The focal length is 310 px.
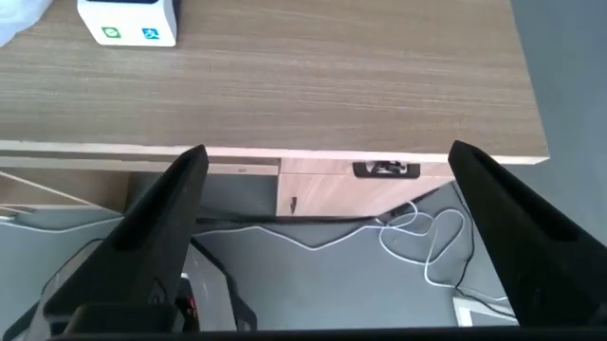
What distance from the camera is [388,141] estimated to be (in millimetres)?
414

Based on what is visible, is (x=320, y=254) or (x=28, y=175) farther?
(x=320, y=254)

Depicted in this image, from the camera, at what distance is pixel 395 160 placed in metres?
0.433

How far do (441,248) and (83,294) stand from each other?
4.083 ft

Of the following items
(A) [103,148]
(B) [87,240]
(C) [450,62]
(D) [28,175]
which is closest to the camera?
(A) [103,148]

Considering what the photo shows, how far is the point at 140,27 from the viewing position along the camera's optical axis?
37.3 centimetres

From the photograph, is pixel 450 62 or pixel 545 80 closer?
pixel 450 62

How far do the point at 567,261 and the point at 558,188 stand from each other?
1523mm

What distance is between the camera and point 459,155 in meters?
0.120

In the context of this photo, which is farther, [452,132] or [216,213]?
[216,213]

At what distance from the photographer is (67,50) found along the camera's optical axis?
38.8 centimetres

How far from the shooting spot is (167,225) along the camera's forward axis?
3.37 inches

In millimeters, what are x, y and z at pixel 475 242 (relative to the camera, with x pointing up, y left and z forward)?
(-282, -651, 1170)

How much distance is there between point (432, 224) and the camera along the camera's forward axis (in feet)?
3.845

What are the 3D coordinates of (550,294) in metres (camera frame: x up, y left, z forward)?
(-0.030, -0.058, 0.073)

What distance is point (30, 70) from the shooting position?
374 millimetres

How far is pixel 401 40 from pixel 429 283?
92.4cm

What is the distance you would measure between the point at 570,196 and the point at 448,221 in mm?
528

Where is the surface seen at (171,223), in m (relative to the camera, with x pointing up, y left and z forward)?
(-0.016, 0.038, 0.089)

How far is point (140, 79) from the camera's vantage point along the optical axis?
0.390 meters

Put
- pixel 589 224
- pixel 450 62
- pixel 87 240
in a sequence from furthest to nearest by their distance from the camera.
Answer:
pixel 589 224 → pixel 87 240 → pixel 450 62

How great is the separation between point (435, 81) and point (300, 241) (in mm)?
779

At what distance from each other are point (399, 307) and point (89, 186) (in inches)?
40.59
